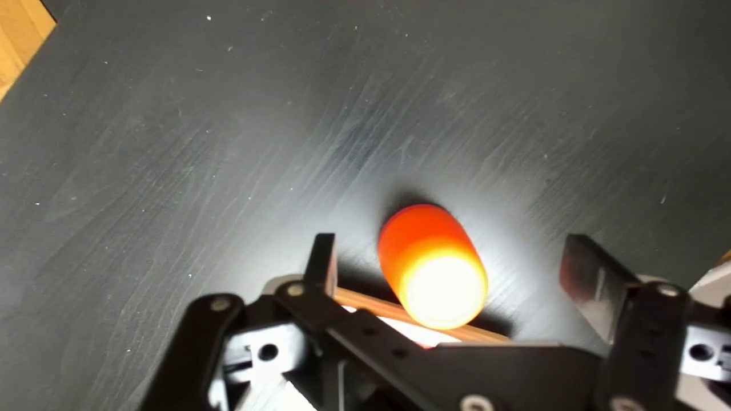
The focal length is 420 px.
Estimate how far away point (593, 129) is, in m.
0.36
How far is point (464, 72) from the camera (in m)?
0.35
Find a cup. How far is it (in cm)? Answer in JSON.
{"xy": [425, 240], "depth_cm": 28.0}
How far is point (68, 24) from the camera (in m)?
0.33
